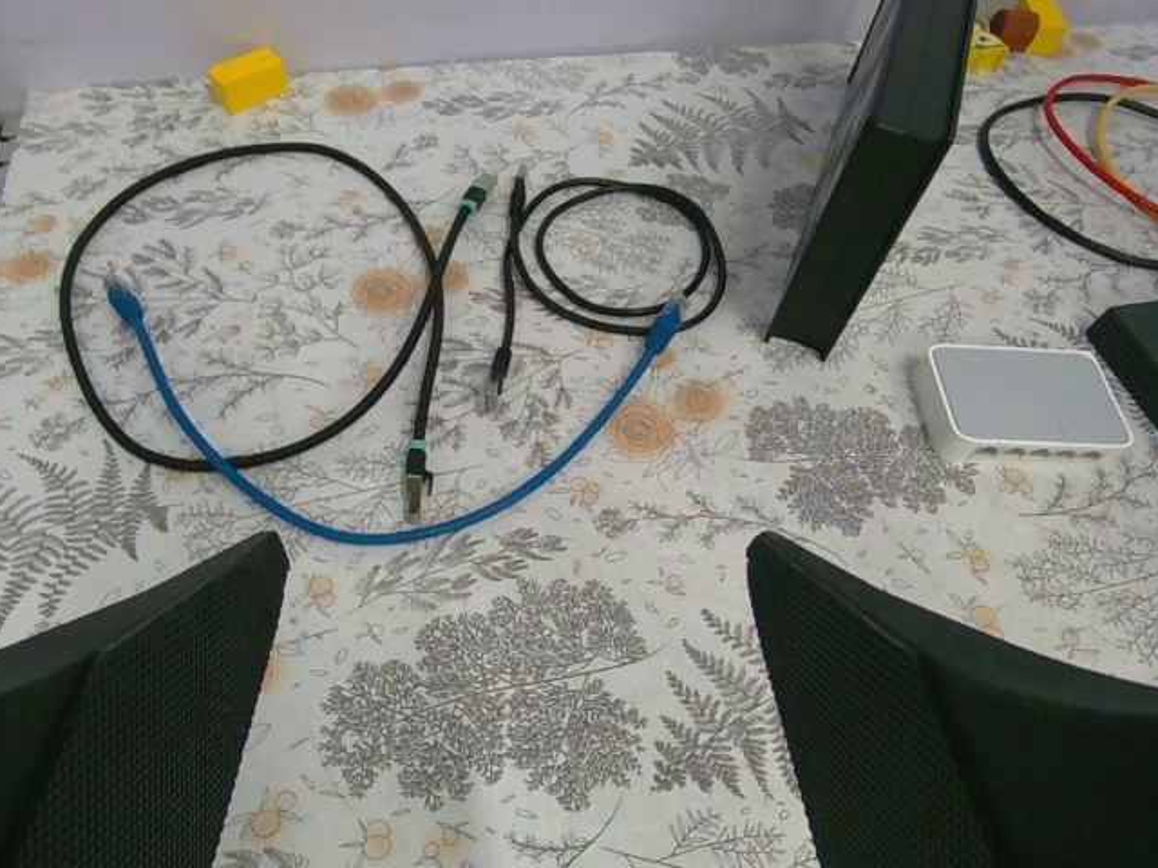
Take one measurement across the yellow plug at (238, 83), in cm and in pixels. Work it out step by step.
Real span ≈ 5.4 cm
Opposite edges: (214, 93), (283, 65)
Apparent span = sqrt((283 - 214)^2 + (93 - 65)^2) = 74 px
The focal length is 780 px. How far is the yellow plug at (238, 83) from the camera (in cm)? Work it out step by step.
Distance = focal length * real span / apparent span = 780 * 5.4 / 74 = 56.9 cm
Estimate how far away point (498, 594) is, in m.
0.382
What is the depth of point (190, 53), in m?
0.577
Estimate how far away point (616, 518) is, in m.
0.408
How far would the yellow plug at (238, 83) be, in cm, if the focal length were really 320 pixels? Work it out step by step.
Distance = focal length * real span / apparent span = 320 * 5.4 / 74 = 23.4 cm
